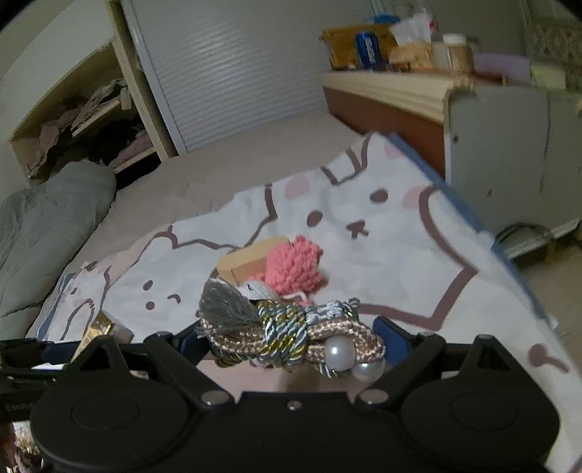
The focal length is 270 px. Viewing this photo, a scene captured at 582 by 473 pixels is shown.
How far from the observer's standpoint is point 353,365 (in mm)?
111

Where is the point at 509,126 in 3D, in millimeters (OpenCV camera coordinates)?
(249, -148, 218)

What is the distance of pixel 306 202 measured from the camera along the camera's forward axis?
1.208 ft

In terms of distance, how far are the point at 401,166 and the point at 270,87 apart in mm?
774

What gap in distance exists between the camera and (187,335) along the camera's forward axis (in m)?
0.10

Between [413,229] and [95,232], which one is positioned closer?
[413,229]

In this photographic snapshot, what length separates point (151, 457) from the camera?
0.03 meters

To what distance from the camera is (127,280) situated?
394 millimetres

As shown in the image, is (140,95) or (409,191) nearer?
(409,191)

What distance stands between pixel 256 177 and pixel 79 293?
45.2cm

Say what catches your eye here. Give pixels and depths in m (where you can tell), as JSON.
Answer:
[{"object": "tissue pack", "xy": [96, 329]}, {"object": "braided rope tie-back", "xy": [287, 335]}, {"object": "doll", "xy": [295, 266], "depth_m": 0.249}, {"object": "grey cabinet", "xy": [509, 164], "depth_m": 0.247}, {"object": "grey-green pillow", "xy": [47, 226]}, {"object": "blanket", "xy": [382, 255], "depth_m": 0.265}]

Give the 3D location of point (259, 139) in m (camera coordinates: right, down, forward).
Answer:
(-0.119, -0.357, 0.795)

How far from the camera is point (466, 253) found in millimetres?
213

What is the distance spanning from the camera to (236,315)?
11.3 centimetres

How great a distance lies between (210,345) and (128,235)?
59.8 cm

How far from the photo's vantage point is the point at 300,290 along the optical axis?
25.3cm

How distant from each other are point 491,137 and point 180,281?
434mm

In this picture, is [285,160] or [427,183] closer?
[427,183]
